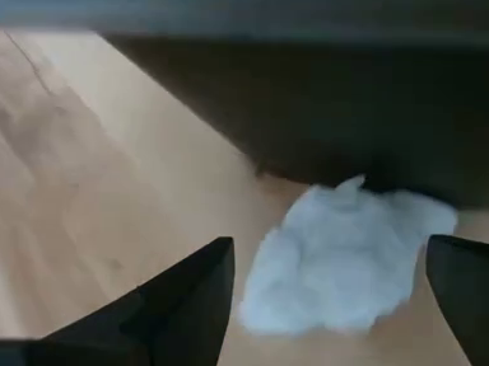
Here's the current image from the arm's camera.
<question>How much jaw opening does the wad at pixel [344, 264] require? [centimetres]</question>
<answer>5.0 cm</answer>
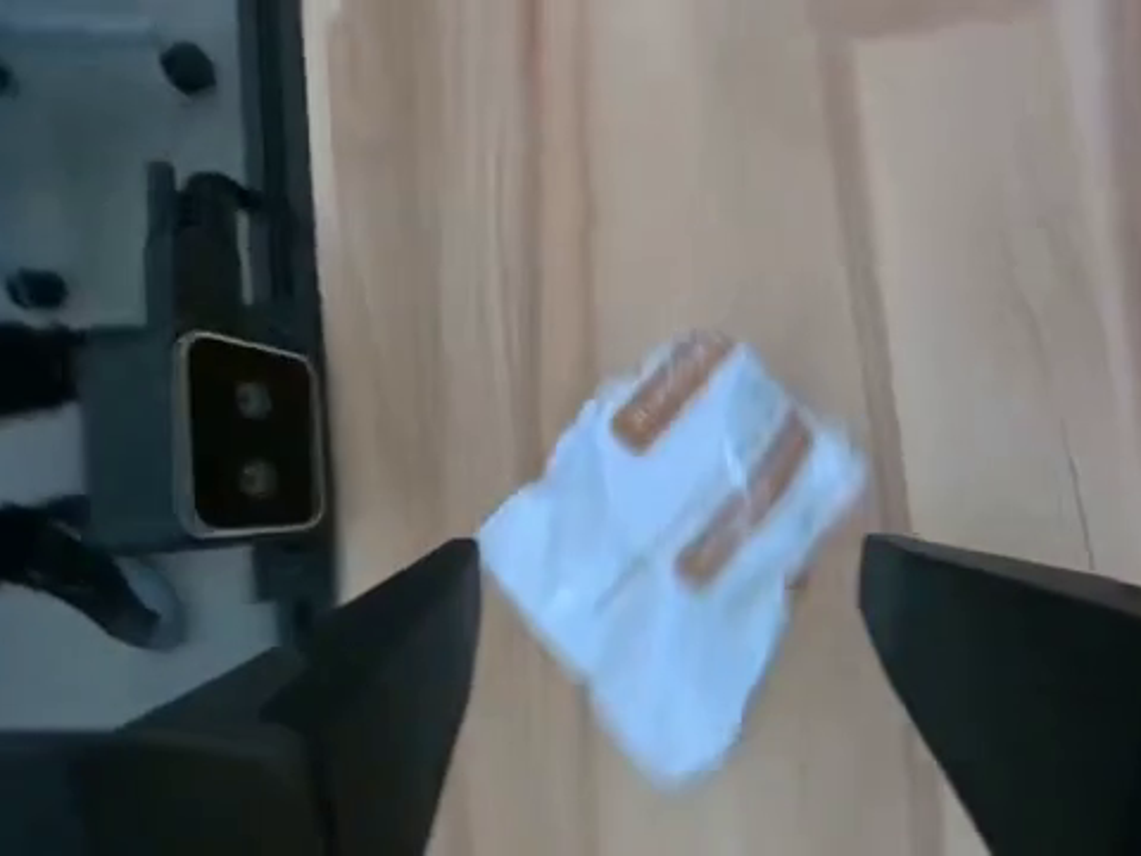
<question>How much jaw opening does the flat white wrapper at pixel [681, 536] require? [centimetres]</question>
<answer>8.2 cm</answer>
